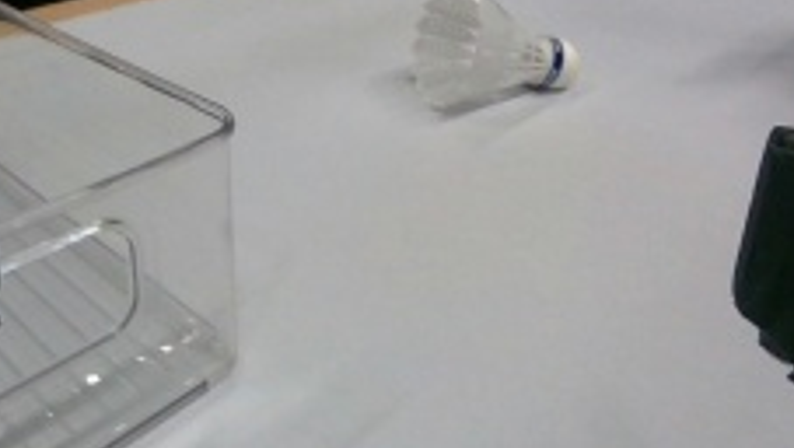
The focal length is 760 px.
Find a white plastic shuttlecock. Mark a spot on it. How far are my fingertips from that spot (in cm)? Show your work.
Where the fingertips would meet: pixel (358, 173), depth ≈ 11.4 cm
White plastic shuttlecock: pixel (480, 61), depth ≈ 35.9 cm
Ahead = object depth − fingertip depth = 35.9 − 11.4 = 24.5 cm
Right of the fingertips ≈ 7.9 cm
Down from the fingertips ≈ -3.7 cm
Straight-line distance = √(ahead² + right² + down²) = √(24.5² + 7.9² + (-3.7)²) = 26.0 cm
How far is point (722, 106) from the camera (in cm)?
37.6
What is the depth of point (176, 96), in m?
0.19
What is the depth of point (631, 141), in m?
0.34
